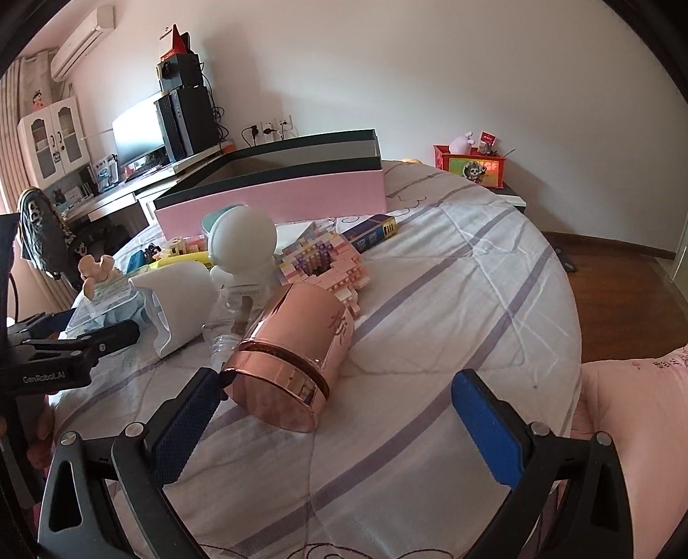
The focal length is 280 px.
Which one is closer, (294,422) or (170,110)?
(294,422)

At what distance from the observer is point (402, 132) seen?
3.983ft

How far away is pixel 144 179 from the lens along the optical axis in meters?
0.939

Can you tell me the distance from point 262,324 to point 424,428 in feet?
0.265

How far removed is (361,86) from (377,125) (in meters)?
0.220

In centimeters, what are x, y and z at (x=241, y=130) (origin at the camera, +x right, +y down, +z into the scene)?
(-54.6, -82.3, 127.3)

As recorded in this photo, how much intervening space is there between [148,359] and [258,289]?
0.090 m

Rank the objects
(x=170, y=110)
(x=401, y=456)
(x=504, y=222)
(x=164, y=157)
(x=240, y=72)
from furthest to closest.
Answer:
(x=164, y=157), (x=240, y=72), (x=170, y=110), (x=504, y=222), (x=401, y=456)

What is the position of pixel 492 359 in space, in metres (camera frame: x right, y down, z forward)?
(0.073, 0.038, 0.116)

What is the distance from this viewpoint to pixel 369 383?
0.118 meters

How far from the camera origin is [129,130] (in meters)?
1.111

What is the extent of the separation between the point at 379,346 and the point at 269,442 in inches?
2.75

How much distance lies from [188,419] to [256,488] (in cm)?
4.0

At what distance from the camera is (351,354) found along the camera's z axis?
0.437 feet

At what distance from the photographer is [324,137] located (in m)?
0.422

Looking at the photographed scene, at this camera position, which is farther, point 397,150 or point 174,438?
point 397,150

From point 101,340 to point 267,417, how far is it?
11.8 cm

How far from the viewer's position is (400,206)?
26.8cm

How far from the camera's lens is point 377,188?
9.77 inches

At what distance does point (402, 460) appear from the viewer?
0.284 ft

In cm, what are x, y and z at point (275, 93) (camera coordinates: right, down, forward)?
(-33.6, -95.9, 114.4)

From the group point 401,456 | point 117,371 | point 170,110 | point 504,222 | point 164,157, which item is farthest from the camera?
point 164,157
